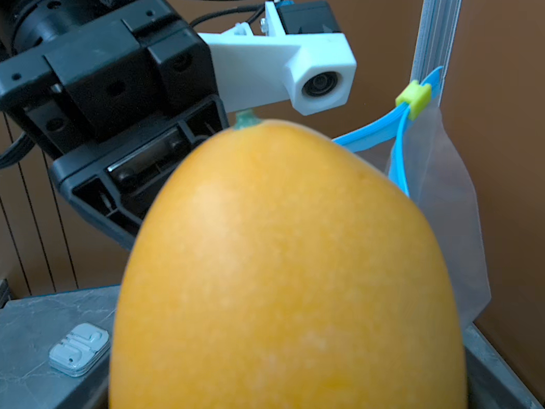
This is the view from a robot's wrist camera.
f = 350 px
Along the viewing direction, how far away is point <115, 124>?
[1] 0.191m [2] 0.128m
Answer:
2
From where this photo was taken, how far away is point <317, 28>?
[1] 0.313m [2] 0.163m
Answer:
2
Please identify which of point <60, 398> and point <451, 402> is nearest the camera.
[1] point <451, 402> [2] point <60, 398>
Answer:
1
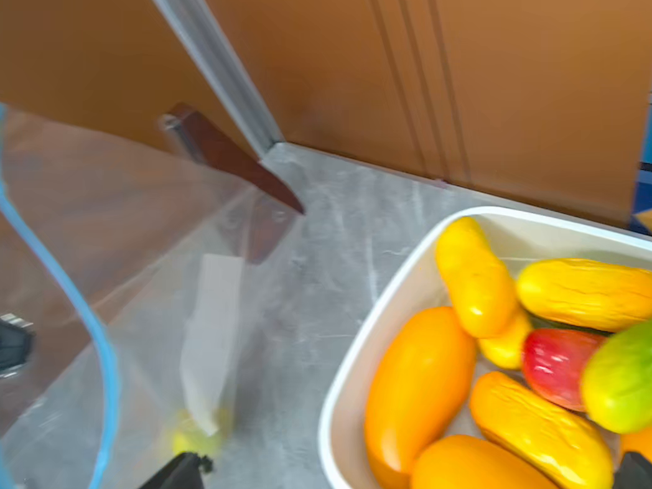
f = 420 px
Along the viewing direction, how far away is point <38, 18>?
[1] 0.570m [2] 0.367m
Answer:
1
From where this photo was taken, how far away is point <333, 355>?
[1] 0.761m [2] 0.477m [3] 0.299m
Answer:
2
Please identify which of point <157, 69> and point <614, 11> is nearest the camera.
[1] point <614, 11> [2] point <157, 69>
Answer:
1
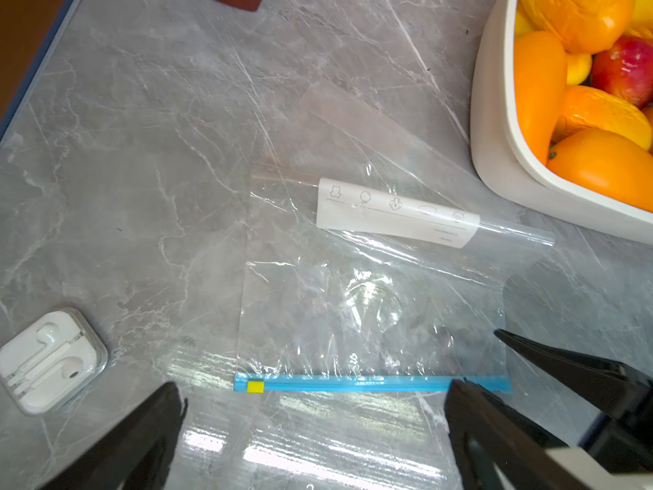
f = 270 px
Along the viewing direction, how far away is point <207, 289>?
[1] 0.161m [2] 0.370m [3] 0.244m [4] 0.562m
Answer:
3
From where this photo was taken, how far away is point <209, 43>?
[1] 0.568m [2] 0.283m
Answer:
2
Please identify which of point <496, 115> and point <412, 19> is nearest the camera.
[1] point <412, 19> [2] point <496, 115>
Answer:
2
